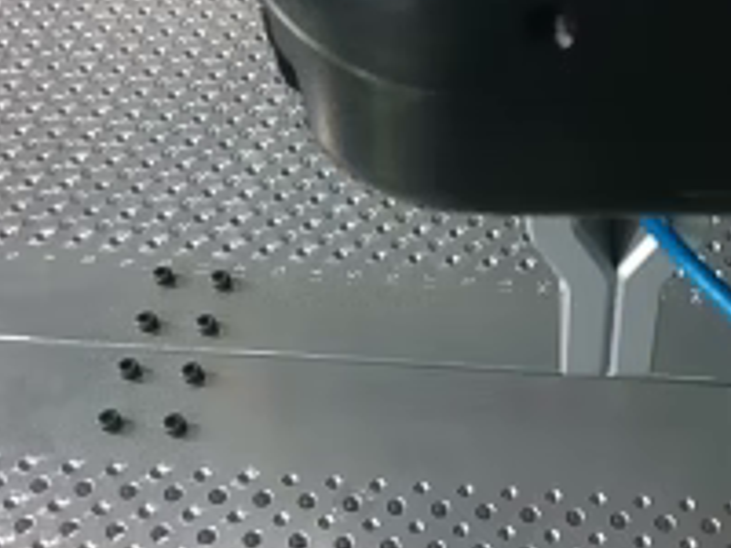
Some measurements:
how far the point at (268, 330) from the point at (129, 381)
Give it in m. 0.070 meters.
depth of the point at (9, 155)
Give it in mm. 672 millimeters.
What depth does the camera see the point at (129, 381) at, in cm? 55.6 centimeters.
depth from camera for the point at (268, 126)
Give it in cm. 67.3 centimeters.
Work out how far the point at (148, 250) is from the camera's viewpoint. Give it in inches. 24.2 inches.
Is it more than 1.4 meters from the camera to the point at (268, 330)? No.
